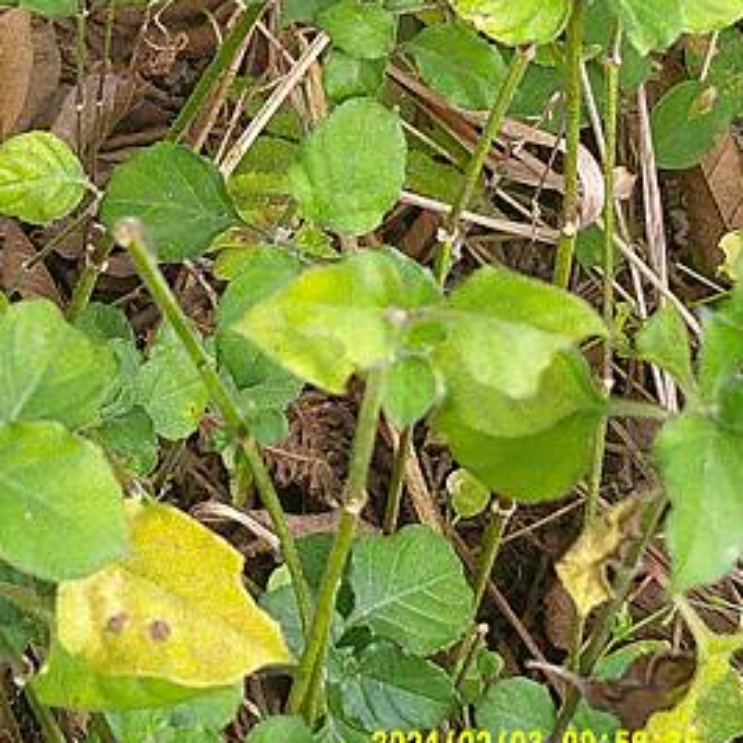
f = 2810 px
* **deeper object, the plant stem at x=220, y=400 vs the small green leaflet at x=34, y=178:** the small green leaflet
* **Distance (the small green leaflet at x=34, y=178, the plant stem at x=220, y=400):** 21 centimeters
